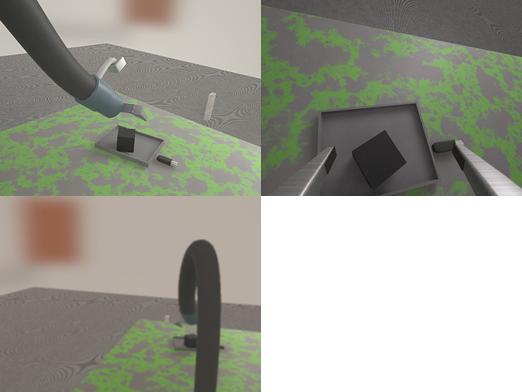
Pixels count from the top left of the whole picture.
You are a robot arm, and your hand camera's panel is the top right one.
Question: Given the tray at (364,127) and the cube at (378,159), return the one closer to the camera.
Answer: That's the cube.

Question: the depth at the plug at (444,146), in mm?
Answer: Roughly 235 mm from the viewpoint.

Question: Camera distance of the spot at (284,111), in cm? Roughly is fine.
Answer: 22 cm, roughly.

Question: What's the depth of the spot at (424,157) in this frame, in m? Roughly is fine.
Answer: 0.23 m, roughly.

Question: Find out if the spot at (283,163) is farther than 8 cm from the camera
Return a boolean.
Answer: True

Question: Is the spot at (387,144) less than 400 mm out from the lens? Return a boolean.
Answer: True

